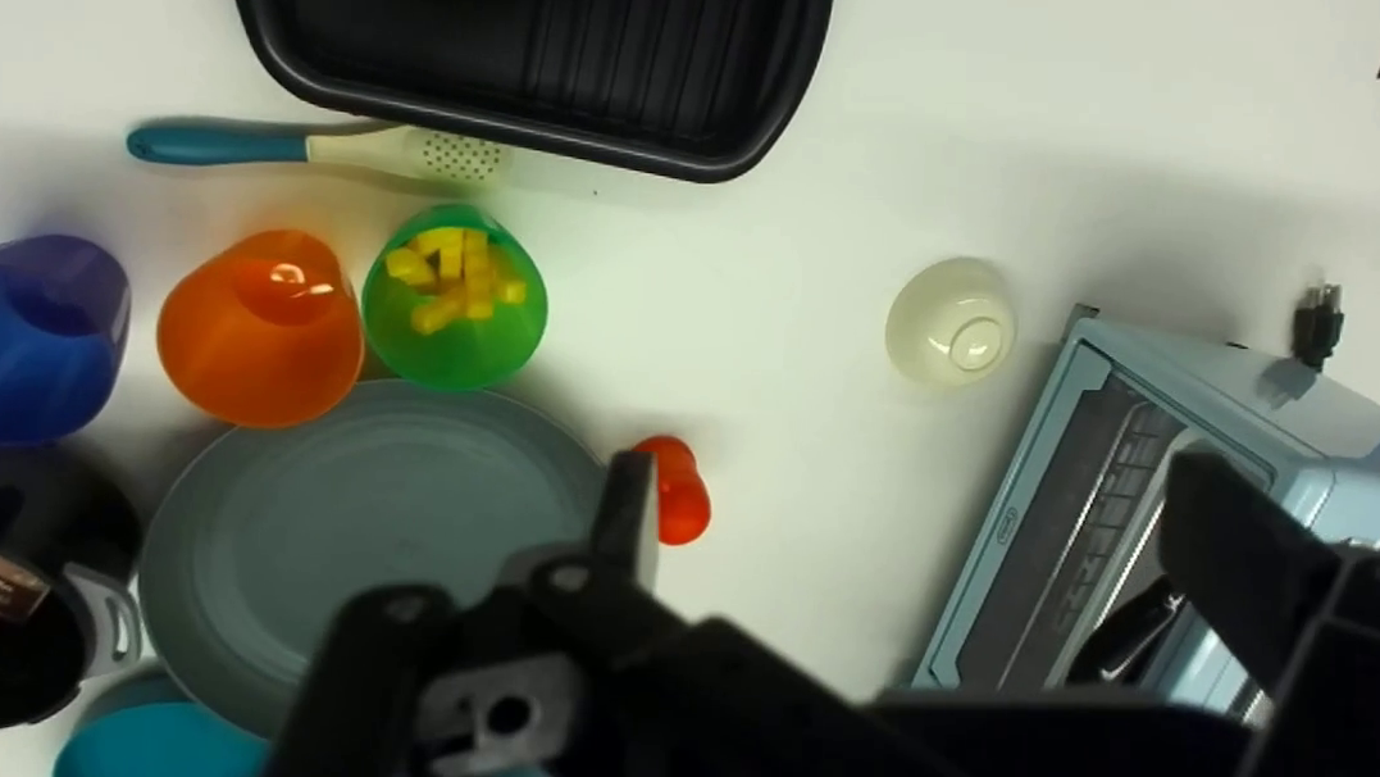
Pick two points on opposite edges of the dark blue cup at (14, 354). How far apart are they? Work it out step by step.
Physical size ≈ 8.3 cm
Edge pixels: (14, 241), (14, 444)
Size in the image = 444 − 241 = 203 px
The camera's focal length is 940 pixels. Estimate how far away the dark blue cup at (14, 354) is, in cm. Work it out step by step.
Distance from the camera = focal length × physical size ÷ size in the image = 940 × 8.3 ÷ 203 = 38.4 cm
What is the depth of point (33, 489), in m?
0.423
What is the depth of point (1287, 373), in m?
0.587
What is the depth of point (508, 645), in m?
0.112
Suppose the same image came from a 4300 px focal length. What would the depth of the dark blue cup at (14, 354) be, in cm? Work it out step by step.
Distance from the camera = focal length × physical size ÷ size in the image = 4300 × 8.3 ÷ 203 = 175.8 cm
